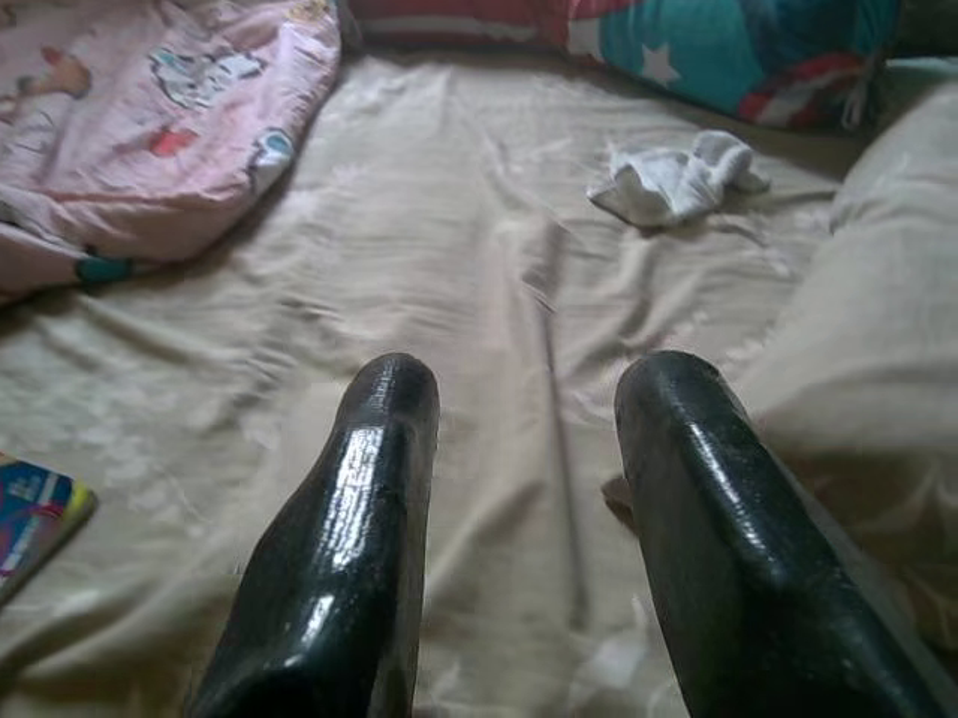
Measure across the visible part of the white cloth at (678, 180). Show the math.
True span ≈ 16.9 cm
Endpoints: (594, 203), (752, 161)
Span in pixels = √((752 - 594)² + (203 - 161)²) = 163 px
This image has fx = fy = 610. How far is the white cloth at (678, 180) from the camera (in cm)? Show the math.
Distance from the camera = focal length · true span / span in pixels = 610 · 16.9 / 163 = 63.2 cm
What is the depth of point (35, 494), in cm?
34.6
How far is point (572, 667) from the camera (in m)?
0.273
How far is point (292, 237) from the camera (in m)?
0.567
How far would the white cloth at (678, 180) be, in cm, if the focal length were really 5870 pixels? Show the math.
Distance from the camera = focal length · true span / span in pixels = 5870 · 16.9 / 163 = 608.6 cm
